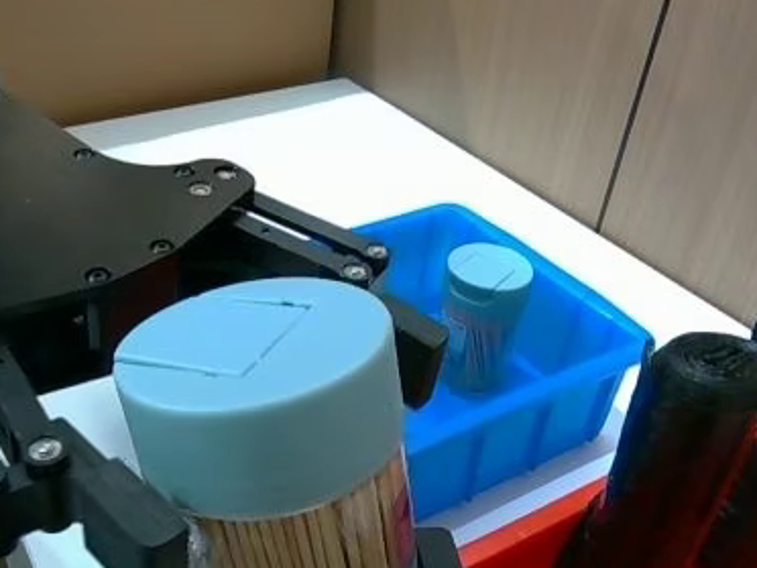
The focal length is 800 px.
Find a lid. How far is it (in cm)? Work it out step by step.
Position in the image: (257, 385)
Edge pixels: (126, 416), (398, 380)
Size in the image = √((398 − 126)² + (416 − 380)²) = 274 px
True size ≈ 4.2 cm
Distance = focal length × true size ÷ size in the image = 800 × 4.2 ÷ 274 = 12.3 cm
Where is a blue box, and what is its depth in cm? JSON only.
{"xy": [471, 444], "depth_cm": 39.2}
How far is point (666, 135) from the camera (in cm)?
57.9
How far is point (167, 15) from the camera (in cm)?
77.5
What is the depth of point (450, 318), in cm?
46.5
